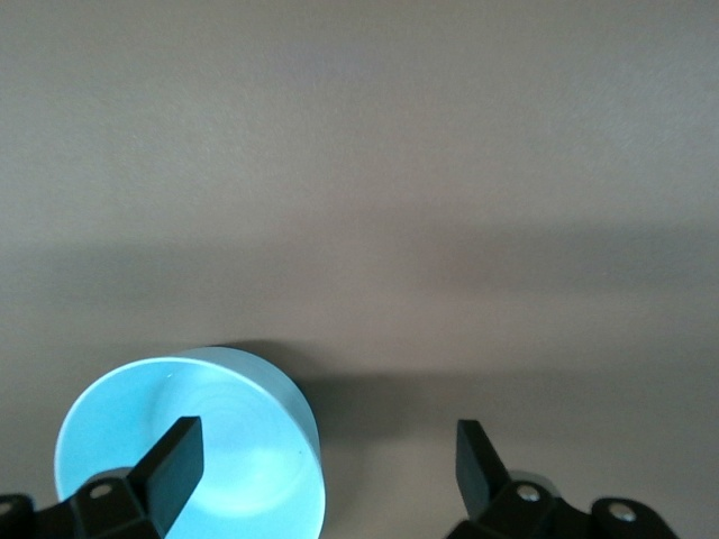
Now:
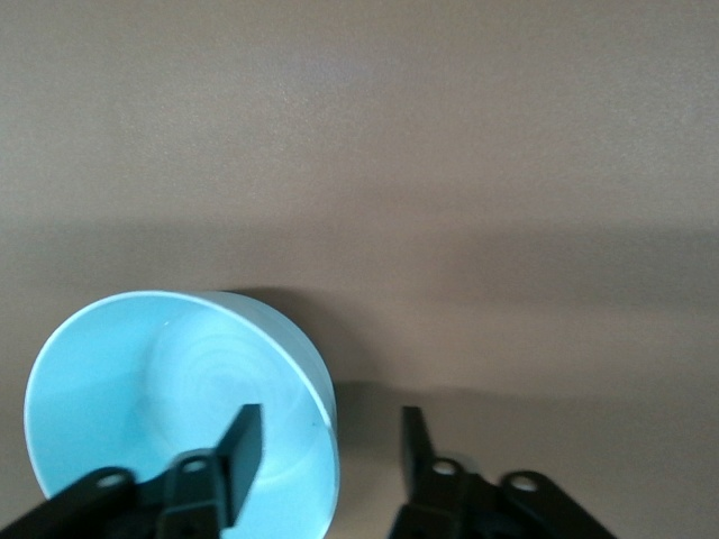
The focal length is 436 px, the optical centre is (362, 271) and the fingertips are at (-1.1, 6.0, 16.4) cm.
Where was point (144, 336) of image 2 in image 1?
[151, 387]
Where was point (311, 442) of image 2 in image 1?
[299, 468]
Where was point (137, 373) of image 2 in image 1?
[147, 418]
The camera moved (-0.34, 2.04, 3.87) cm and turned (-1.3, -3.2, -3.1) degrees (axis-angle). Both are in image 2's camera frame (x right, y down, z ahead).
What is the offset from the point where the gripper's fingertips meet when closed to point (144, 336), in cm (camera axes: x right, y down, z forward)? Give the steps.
Match in image 1: (151, 387)
Lens distortion: small
With the camera's turn undone = (151, 387) rotated by (1.3, 3.2, 3.1) degrees = (176, 363)
Disparity in x = 176 - 144 = 32 px
Pixels from centre = 176 - 362 = -186 px
Depth = (focal length * move right - pixels from centre * move ahead) / disparity = (436 * (-0.34) - (-186) * 3.87) / 32 = (-148.24 - (-719.82)) / 32 = 571.58 / 32 = 17.9 cm
Right of the camera = (x - centre x) * depth / focal length = (144 - 362) * 17.9 / 436 = -8.9 cm
Down from the camera = (y - centre y) * depth / focal length = (336 - 271) * 17.9 / 436 = 2.7 cm
From the fingertips = (right, down, depth) - fingertips = (-8.9, 2.7, 17.9) - (-1.1, 6.0, 16.4) = (-7.8, -3.3, 1.5) cm
Between the fingers? no
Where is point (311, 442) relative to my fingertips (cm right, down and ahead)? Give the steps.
Match in image 1: (299, 468)
Lens distortion: small
With the camera's turn undone = (299, 468) rotated by (1.3, 3.2, 3.1) degrees = (314, 452)
Disparity in y = 452 - 442 = 10 px
Pixels from centre = 452 - 271 = 181 px
Depth = (focal length * move down - pixels from centre * move ahead) / disparity = (436 * 2.04 - 181 * 3.87) / 10 = (889.44 - 700.47) / 10 = 188.97 / 10 = 18.9 cm
Right of the camera = (x - centre x) * depth / focal length = (311 - 362) * 18.9 / 436 = -2.2 cm
Down from the camera = (y - centre y) * depth / focal length = (442 - 271) * 18.9 / 436 = 7.4 cm
From the fingertips = (right, down, depth) - fingertips = (-2.2, 7.4, 18.9) - (-1.1, 6.0, 16.4) = (-1.1, 1.4, 2.5) cm
Between the fingers? no
